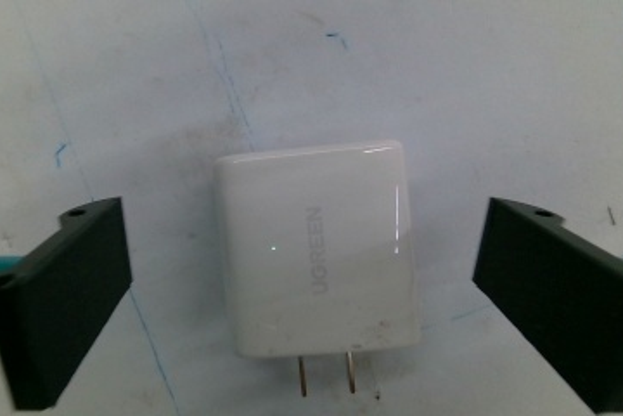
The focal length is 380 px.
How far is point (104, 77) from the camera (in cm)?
11.9
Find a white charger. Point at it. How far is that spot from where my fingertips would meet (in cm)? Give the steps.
Where the fingertips would meet: at (300, 233), depth ≈ 11.4 cm
White charger: at (314, 248), depth ≈ 9.8 cm
Forward = object depth − fingertip depth = 9.8 − 11.4 = -1.6 cm
Right of the fingertips ≈ 0.2 cm
Down from the fingertips ≈ 0.3 cm
Total distance = √(forward² + right² + down²) = √((-1.6)² + 0.2² + 0.3²) = 1.6 cm
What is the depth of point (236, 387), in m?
0.12
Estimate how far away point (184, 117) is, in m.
0.12
